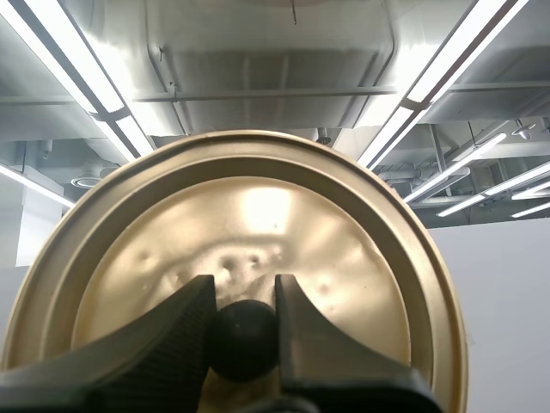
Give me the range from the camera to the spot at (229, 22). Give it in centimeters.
134 centimeters, roughly.
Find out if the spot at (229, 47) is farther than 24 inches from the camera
yes
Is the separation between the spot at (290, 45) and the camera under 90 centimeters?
no
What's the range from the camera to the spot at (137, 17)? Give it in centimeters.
131 centimeters or so.
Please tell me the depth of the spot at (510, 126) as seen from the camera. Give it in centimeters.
264 centimeters, roughly.
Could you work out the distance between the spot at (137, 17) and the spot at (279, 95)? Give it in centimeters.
~72 centimeters
